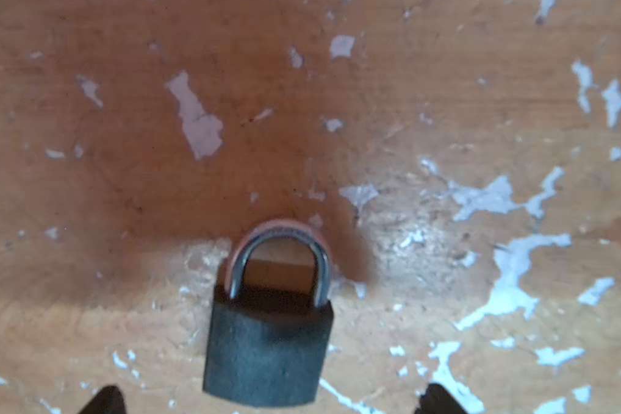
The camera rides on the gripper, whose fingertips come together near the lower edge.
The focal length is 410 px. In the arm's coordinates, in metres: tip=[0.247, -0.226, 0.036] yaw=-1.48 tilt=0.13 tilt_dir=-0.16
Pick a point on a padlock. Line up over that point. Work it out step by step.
Padlock: pixel (269, 331)
Where the gripper would land: (263, 360)
Error right in the picture ≈ 0.002 m
Error up in the picture ≈ 0.009 m
Picture right, in the arm's axes = (cos(yaw), sin(yaw)) = (cos(-1.48), sin(-1.48)) = (0.091, -0.996)
Picture up, in the arm's axes = (-sin(yaw), cos(yaw)) = (0.996, 0.091)
Move = error right × picture right + error up × picture up = 0.002 × (0.091, -0.996) + 0.009 × (0.996, 0.091) = (0.009, -0.001) m
Target = tip + move = (0.247, -0.226) + (0.009, -0.001) = (0.256, -0.227) m
Length of the move = √(0.009² + (-0.001)²) = 0.009 m
Lined up to begin with (within 0.02 m)? 0.009 < 0.02, so yes
